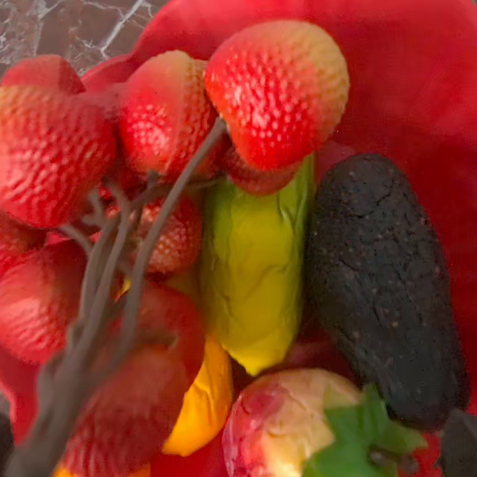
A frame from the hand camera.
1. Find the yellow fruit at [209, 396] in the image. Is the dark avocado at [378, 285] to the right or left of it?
right
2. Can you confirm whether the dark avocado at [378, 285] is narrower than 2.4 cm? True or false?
false
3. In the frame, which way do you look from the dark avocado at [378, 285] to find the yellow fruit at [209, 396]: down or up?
down
